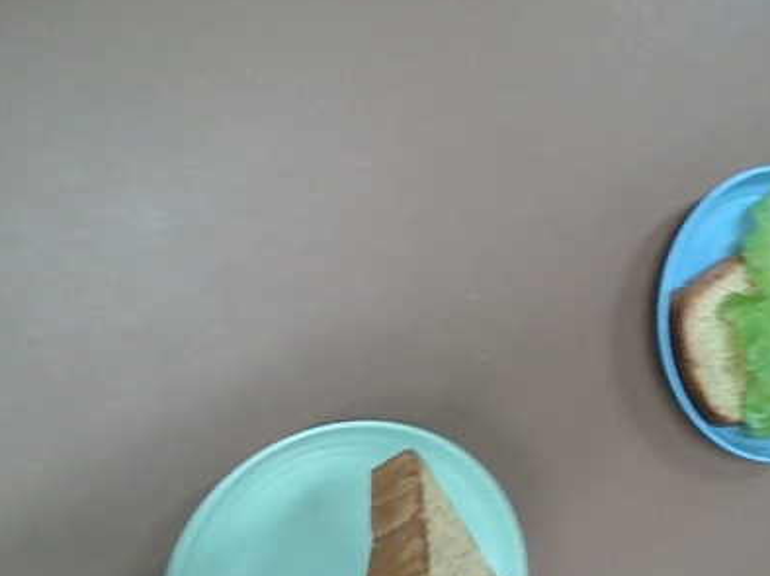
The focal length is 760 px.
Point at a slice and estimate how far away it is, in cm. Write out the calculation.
Location: (706, 350)
Edge pixels: (706, 418), (712, 268)
Span in the image = √((712 - 706)² + (418 - 268)²) = 150 px
Actual span ≈ 9.8 cm
Depth = focal length × actual span / span in the image = 760 × 9.8 / 150 = 49.7 cm
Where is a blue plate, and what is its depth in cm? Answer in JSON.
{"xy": [714, 229], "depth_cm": 50.5}
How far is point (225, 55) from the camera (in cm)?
39.9
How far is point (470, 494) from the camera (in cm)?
45.1
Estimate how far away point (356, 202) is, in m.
0.43
